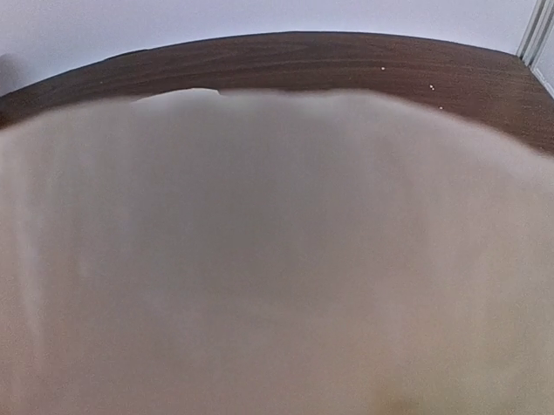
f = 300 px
The surface at x=500, y=172 — depth in metres?
Answer: 0.210 meters
Between the surface at x=47, y=333 and the surface at x=447, y=182, which is further from where the shot was taken?
Answer: the surface at x=447, y=182
Is distance camera to the surface at x=148, y=265 smaller than 0.09 meters? Answer yes or no.
Answer: no
How much further from the lens than the surface at x=346, y=285 is the surface at x=156, y=220 in metres?
Answer: 0.038 meters
Kindly provide the distance between the surface at x=75, y=83 and the surface at x=447, y=182. Answer in metres.
Answer: 0.494 meters
How far into the scene is the surface at x=75, y=83, counting from the camera in metres?
Answer: 0.350 meters
